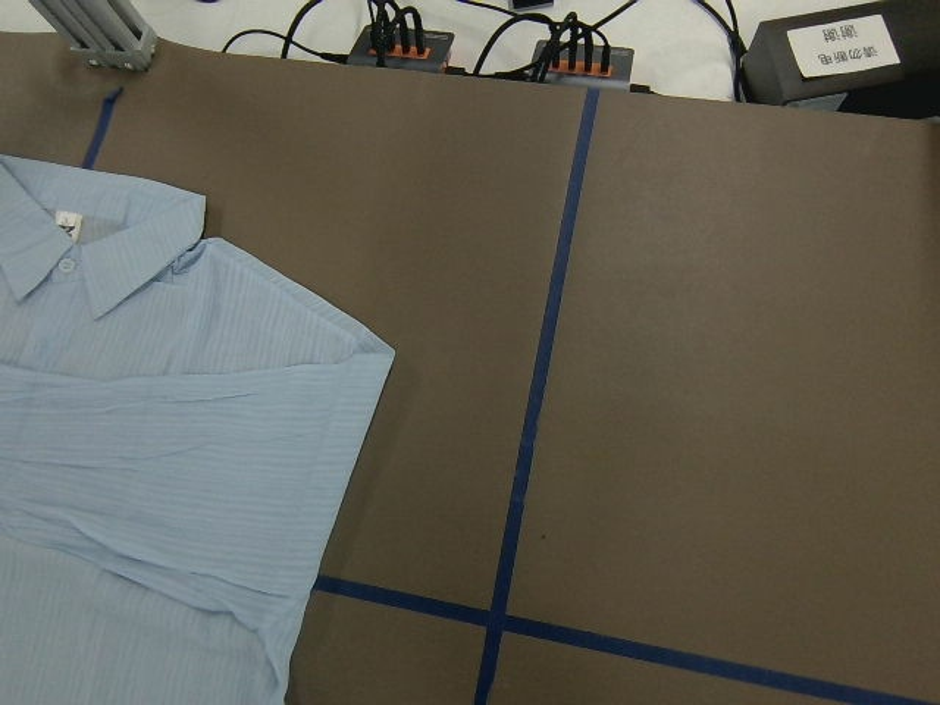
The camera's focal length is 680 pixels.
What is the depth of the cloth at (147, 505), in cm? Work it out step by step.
True size ≈ 31.0 cm
Opposite edges: (114, 674), (199, 242)
Apparent size = √((199 - 114)² + (674 - 242)²) = 440 px
Distance = focal length × true size / apparent size = 680 × 31.0 / 440 = 47.9 cm
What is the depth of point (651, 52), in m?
0.66
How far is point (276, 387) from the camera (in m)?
0.49
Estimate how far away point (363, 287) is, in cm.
50.9
